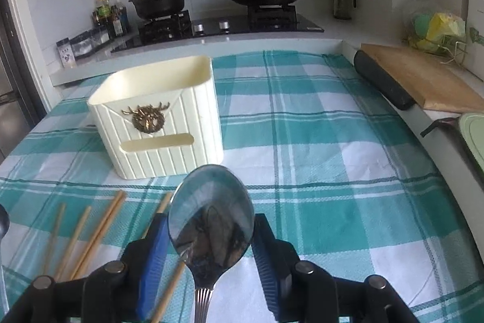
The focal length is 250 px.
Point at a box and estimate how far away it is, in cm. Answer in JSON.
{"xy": [160, 119], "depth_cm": 28.3}
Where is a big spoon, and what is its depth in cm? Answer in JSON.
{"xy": [211, 217], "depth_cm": 10.9}
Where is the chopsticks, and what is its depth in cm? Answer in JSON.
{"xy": [99, 229], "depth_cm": 27.2}
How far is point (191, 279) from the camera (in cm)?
22.0
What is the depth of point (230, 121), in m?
0.43
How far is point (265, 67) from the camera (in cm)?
61.4
